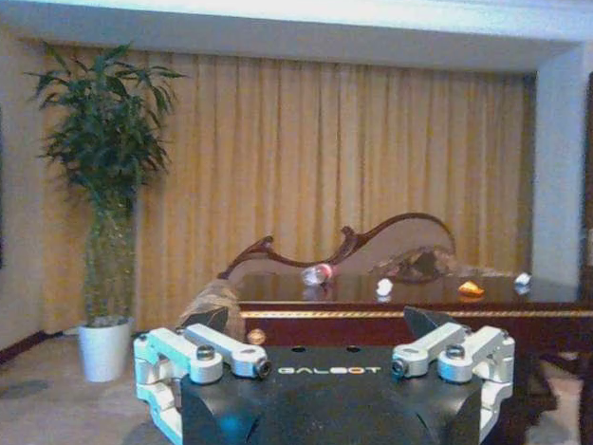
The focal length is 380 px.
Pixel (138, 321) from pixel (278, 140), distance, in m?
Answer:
1.887 meters.
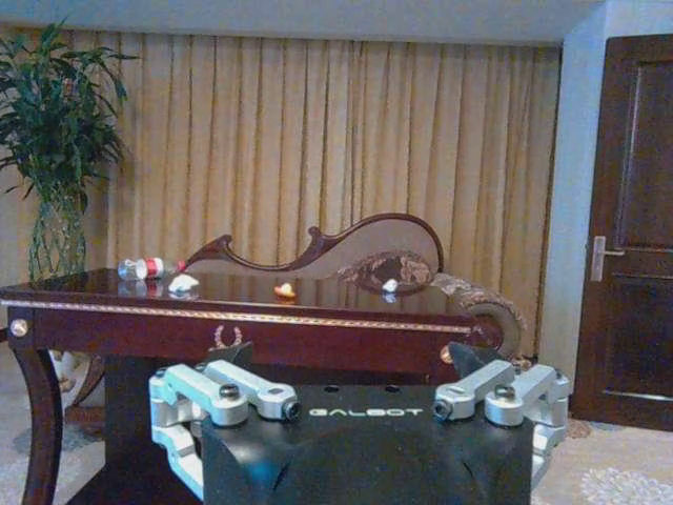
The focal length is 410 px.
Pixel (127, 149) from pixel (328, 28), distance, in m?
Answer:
1.740 meters.
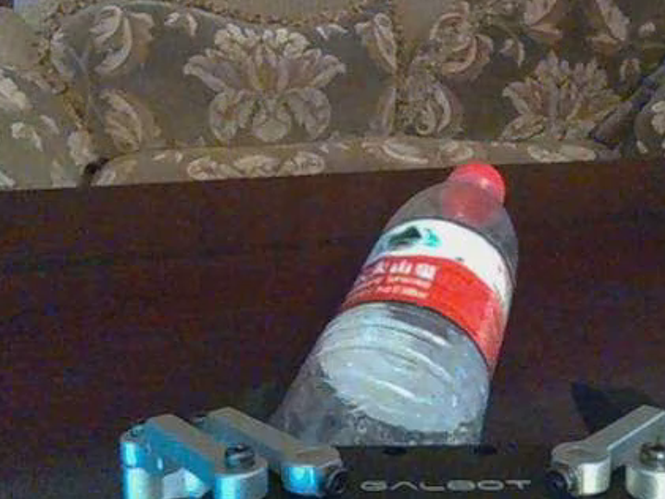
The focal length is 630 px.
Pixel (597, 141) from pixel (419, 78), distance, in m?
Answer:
0.446 meters.
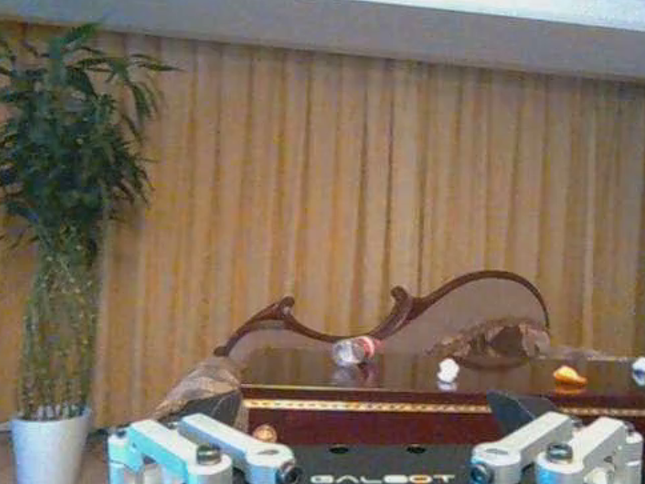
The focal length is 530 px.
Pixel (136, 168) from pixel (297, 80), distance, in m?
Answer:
1.165 meters.
